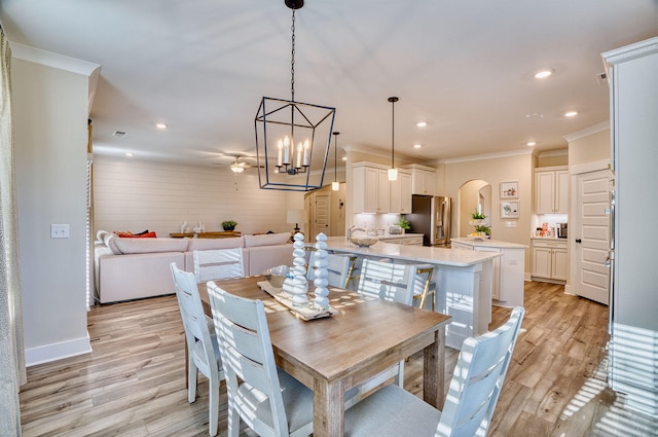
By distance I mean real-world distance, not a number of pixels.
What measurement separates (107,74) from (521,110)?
476 cm

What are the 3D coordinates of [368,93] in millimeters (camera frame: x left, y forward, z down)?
(-444, 3424, -1406)

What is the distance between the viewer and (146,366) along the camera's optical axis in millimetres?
2580

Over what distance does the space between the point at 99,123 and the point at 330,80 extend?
3.88 m

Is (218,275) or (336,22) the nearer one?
(336,22)

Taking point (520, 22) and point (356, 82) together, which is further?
point (356, 82)

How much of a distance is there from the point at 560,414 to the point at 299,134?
4604 millimetres

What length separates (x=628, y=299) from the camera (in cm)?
216

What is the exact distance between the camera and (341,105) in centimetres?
382

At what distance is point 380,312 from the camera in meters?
1.69

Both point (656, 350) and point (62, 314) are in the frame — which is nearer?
point (656, 350)

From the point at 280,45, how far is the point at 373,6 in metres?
0.84

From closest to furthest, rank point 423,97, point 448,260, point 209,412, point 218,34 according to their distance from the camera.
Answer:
point 209,412 → point 218,34 → point 448,260 → point 423,97

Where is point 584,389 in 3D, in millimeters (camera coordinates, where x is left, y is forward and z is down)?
(-1913, 2287, 1278)

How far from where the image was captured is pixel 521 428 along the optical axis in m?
1.87

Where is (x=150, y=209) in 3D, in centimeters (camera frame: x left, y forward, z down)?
(454, 777, -24)

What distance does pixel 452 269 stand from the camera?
9.88 feet

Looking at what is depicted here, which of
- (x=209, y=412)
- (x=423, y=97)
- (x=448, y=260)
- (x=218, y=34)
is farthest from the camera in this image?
(x=423, y=97)

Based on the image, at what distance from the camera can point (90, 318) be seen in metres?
3.74

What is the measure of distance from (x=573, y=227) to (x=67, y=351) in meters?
6.88

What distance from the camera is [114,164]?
24.0ft

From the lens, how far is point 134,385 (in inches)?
90.7

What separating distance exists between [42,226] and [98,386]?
144 cm
